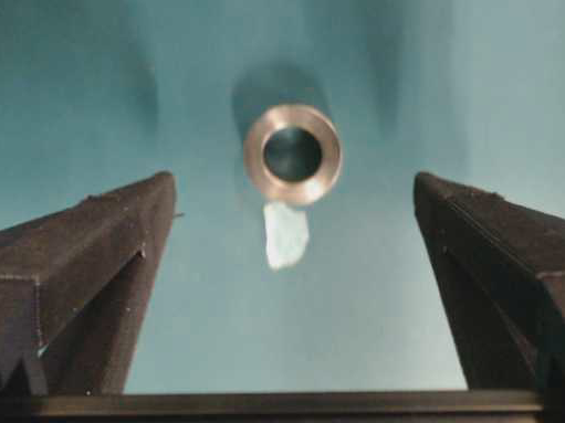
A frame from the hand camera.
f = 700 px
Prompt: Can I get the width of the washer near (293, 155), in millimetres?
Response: 23

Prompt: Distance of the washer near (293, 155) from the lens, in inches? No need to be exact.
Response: 7

